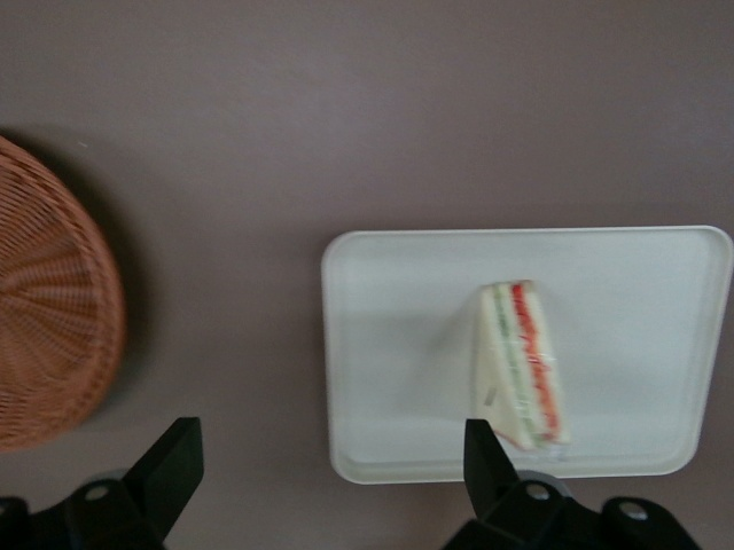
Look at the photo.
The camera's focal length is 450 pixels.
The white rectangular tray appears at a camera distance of 42.5 centimetres.
